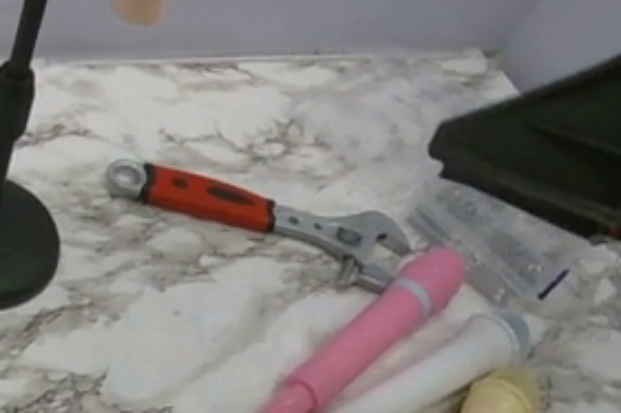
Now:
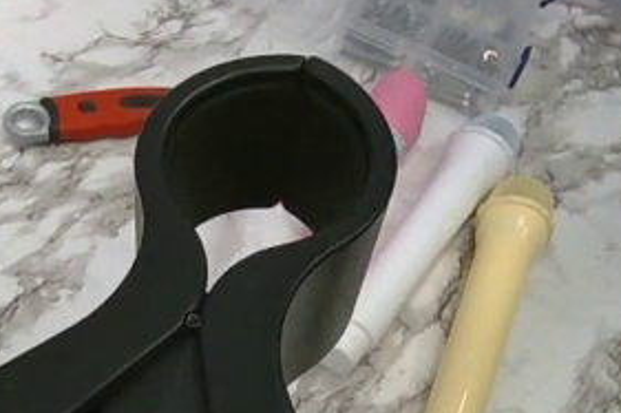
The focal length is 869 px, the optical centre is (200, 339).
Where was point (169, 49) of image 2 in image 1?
[265, 164]
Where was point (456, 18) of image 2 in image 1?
[516, 228]
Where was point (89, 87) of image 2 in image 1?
[188, 169]
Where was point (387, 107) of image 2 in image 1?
[425, 275]
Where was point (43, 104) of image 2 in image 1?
[145, 168]
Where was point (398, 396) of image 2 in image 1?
out of view
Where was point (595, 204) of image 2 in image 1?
out of view
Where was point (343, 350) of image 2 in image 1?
out of view
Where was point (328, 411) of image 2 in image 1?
out of view
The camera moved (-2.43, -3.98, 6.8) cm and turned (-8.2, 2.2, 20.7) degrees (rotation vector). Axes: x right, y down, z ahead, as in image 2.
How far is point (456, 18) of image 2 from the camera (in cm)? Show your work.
In image 1: (516, 228)
Lens distortion: small
Corrected for the turn = (516, 228) rotated by (8.2, -2.2, -20.7) degrees = (407, 0)
Disparity in x = 407 − 456 = -49 px
Pixels from centre = 407 − 200 = 207 px
Depth = (focal length × move right − pixels from centre × move ahead) ÷ disparity = (869 × (-2.43) − 207 × 6.8) ÷ (-49) = (-2111.67 − 1407.6) ÷ (-49) = -3519.27 ÷ (-49) = 71.8 cm
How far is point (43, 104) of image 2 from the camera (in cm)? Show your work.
In image 1: (145, 168)
Lens distortion: small
Corrected for the turn = (145, 168) rotated by (8.2, -2.2, -20.7) degrees = (27, 74)
Disparity in y = 74 − 104 = -30 px
Pixels from centre = 74 − 339 = -265 px
Depth = (focal length × move down − pixels from centre × move ahead) ÷ disparity = (869 × (-3.98) − (-265) × 6.8) ÷ (-30) = (-3458.62 − (-1802)) ÷ (-30) = -1656.62 ÷ (-30) = 55.2 cm
